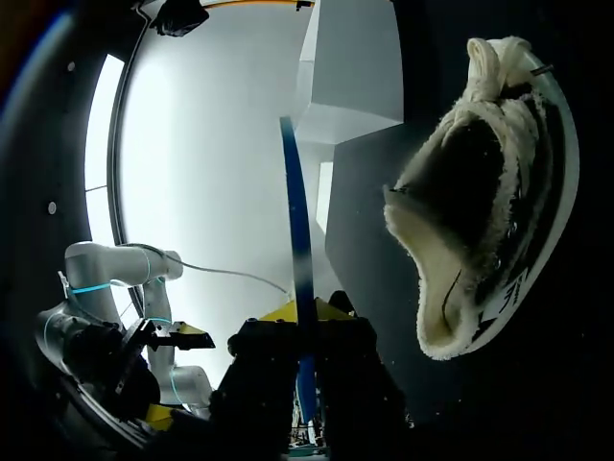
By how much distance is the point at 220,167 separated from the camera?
4.442ft

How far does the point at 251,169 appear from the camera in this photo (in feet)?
4.58

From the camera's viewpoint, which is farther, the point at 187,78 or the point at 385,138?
the point at 187,78

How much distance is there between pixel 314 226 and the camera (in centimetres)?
161.9

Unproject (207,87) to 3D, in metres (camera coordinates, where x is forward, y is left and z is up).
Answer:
(1.117, 0.768, 1.066)

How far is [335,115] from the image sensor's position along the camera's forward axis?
0.903ft

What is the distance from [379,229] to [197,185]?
1465 mm

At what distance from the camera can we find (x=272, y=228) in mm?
1565

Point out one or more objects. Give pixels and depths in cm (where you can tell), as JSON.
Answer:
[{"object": "insole", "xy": [298, 241], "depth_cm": 9.4}, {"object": "shoe", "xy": [470, 192]}]

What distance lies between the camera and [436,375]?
0.496 feet

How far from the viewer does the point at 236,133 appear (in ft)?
4.23

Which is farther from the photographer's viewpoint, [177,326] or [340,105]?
[340,105]

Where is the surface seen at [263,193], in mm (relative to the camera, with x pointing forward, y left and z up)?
(1466, 339, 260)

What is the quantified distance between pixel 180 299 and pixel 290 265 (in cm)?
118.0

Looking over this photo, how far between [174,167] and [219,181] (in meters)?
0.42

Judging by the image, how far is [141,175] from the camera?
125.1cm

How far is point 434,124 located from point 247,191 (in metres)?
1.41

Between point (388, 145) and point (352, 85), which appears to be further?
point (388, 145)
